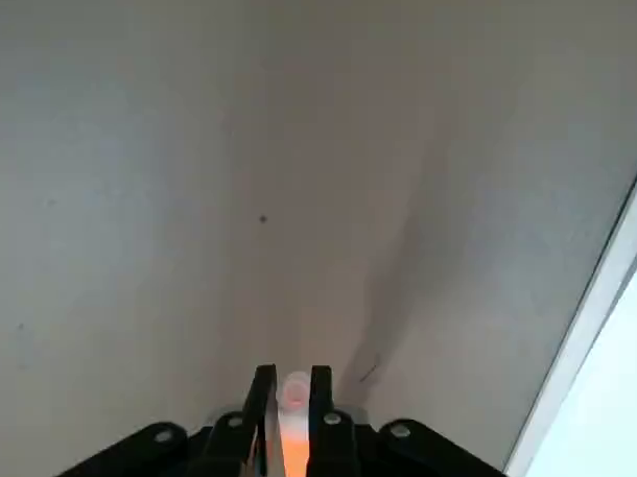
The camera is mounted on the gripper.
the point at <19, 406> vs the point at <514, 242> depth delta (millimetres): 65
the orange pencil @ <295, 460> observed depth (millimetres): 175
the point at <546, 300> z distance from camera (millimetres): 186
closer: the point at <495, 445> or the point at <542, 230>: point at <542, 230>
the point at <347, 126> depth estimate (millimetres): 168
